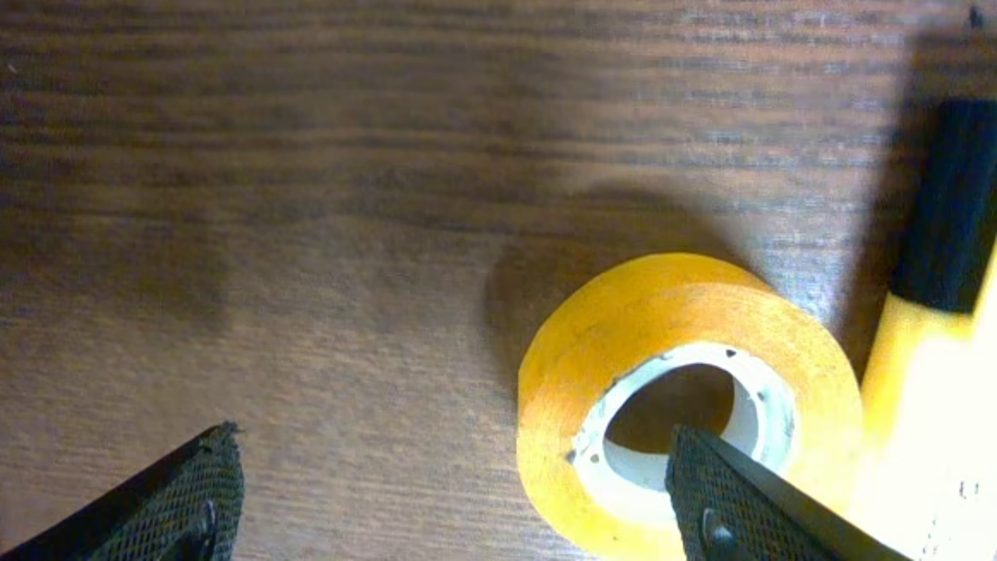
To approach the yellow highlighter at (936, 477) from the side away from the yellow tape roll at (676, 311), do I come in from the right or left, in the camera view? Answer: right
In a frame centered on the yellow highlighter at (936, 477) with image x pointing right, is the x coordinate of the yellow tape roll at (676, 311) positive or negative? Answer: negative
